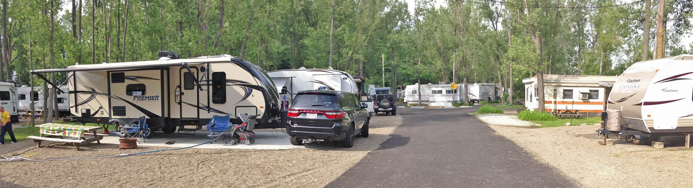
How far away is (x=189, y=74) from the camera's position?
12062 millimetres

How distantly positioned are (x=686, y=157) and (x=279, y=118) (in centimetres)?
1006

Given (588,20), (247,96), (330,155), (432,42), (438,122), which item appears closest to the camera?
(330,155)

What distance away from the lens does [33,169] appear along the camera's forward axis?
764 cm

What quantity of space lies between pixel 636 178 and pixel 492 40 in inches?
1378

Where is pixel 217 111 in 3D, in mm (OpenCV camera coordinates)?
(-3721, 494, 12031)

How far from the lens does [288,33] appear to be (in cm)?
4197

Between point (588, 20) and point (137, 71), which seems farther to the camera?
point (588, 20)

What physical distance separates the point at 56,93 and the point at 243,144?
53.3 feet

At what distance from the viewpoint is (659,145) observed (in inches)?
407

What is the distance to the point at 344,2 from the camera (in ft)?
96.2

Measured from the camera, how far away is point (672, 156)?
29.7ft

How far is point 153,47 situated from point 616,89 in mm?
20999

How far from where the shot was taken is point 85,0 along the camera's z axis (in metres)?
23.5

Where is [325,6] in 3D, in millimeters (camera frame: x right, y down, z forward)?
(-1543, -6506, 31016)

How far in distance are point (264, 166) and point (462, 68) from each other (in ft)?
136

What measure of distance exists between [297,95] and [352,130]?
67.8 inches

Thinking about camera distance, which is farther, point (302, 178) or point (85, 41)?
point (85, 41)

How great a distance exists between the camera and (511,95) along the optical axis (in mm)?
37719

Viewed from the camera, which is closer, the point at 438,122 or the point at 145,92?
the point at 145,92

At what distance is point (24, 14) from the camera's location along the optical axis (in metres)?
17.3

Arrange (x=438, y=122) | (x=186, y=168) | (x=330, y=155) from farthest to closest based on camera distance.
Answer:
(x=438, y=122) → (x=330, y=155) → (x=186, y=168)

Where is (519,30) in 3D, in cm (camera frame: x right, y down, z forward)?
(1407, -517, 3384)
